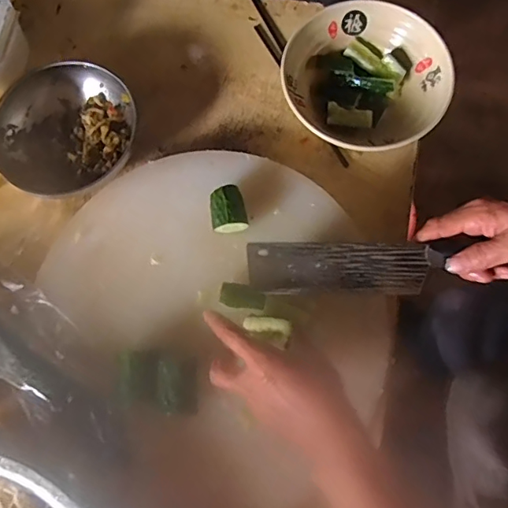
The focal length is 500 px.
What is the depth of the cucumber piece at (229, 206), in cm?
56.0
